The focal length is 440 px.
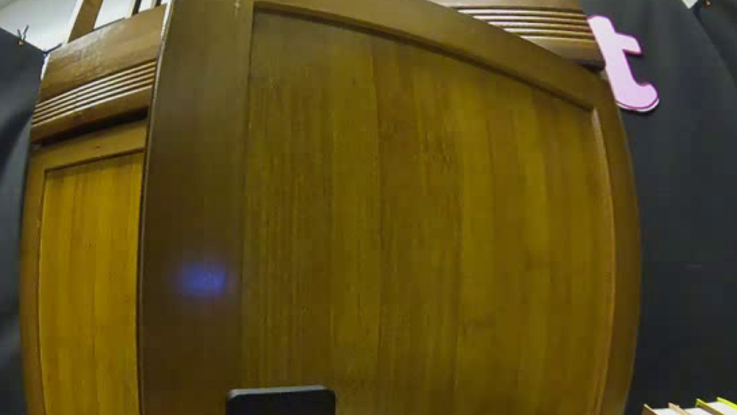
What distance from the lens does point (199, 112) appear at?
0.14 m

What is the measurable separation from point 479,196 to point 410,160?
38mm

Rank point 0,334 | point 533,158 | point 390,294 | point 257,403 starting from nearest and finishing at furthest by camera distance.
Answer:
point 257,403 < point 390,294 < point 533,158 < point 0,334

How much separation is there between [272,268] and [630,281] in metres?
0.23

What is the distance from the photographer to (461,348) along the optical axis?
0.567ft

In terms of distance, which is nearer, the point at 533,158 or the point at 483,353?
the point at 483,353

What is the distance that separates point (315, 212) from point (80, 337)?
333 millimetres

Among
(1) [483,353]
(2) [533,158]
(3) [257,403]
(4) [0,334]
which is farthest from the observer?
(4) [0,334]

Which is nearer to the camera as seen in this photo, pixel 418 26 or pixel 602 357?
pixel 418 26

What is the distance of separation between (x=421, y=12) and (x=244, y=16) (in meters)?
0.08

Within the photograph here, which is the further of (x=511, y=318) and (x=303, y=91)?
(x=511, y=318)

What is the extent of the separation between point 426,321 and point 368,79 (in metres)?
0.11

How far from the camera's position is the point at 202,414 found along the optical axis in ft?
0.40

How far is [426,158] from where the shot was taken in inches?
7.00

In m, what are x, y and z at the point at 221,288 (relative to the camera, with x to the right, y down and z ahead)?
(-0.049, 0.031, 0.136)

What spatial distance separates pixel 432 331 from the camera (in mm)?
166

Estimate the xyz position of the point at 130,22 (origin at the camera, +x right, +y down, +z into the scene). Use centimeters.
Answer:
(-24.4, -25.1, 39.2)

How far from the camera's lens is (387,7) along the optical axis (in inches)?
7.27

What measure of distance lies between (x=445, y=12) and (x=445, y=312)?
0.16m

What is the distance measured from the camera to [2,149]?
2.942 ft

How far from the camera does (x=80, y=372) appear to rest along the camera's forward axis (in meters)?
0.32

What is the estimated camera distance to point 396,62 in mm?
181

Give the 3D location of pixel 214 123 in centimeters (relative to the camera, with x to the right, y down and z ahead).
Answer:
(-5.4, -3.6, 14.7)
